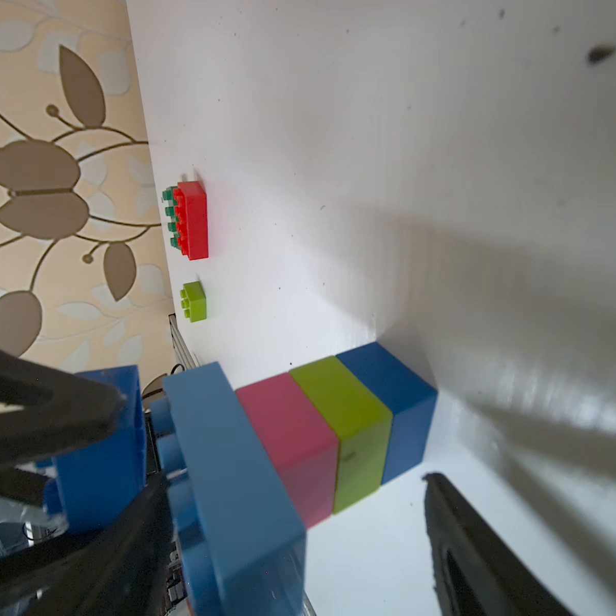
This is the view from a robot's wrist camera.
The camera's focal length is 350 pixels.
Does the distance from the fingertips to the longer light-blue brick at pixel (234, 481), in a straight line, come to more than 0.017 m?
Answer: Yes.
Is the spoon build at pixel (288, 437) displaced by more than 0.0083 m from the gripper's pointing axis?
Answer: Yes.
